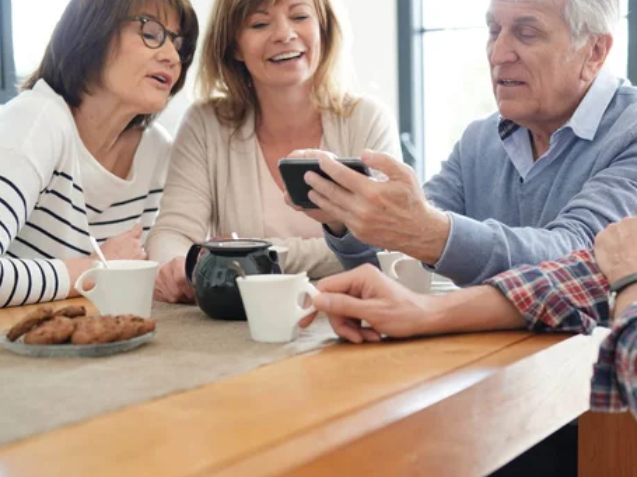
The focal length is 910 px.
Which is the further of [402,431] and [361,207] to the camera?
[361,207]

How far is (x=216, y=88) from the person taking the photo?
89.1 inches

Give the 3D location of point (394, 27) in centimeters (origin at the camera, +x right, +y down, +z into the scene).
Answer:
(36, -100, 429)

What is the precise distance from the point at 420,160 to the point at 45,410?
362 centimetres

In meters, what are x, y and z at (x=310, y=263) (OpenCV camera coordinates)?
(-0.02, 0.05, 1.86)

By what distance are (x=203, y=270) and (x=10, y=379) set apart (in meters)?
0.42

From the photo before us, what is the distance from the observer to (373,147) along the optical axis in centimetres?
213

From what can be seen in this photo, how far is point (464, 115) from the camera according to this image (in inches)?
170

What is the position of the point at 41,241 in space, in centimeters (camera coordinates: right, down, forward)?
(-58, 1, 193)

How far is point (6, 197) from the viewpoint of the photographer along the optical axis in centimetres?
163

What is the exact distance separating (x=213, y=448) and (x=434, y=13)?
3.79 meters

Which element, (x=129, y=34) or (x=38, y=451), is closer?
(x=38, y=451)

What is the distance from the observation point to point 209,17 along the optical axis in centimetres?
222

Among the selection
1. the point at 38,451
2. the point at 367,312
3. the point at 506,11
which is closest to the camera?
the point at 38,451

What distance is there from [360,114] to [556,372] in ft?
3.60

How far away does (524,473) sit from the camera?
5.57 ft

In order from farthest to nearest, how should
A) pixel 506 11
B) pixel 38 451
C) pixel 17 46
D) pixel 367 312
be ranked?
1. pixel 17 46
2. pixel 506 11
3. pixel 367 312
4. pixel 38 451

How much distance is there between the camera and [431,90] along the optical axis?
14.3 feet

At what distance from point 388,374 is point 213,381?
20 centimetres

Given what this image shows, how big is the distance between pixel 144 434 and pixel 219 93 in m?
1.56

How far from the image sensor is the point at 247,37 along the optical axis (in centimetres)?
214

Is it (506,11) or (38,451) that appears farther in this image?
(506,11)

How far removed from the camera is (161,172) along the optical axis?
221 cm
